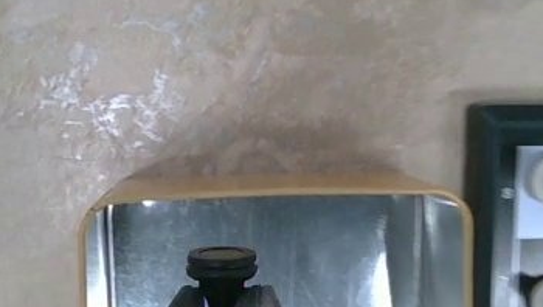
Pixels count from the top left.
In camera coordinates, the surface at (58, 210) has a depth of 9.3 inches.
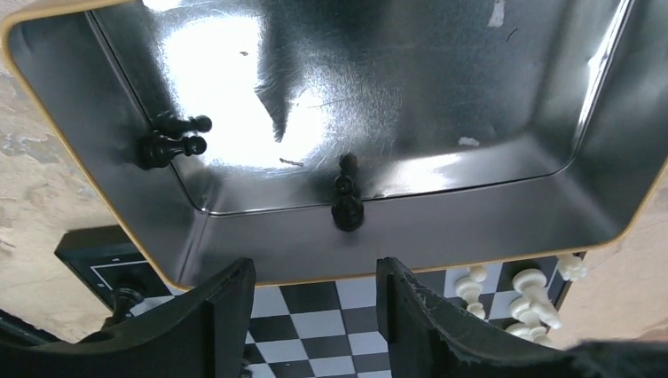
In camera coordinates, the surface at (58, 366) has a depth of 1.7 inches.
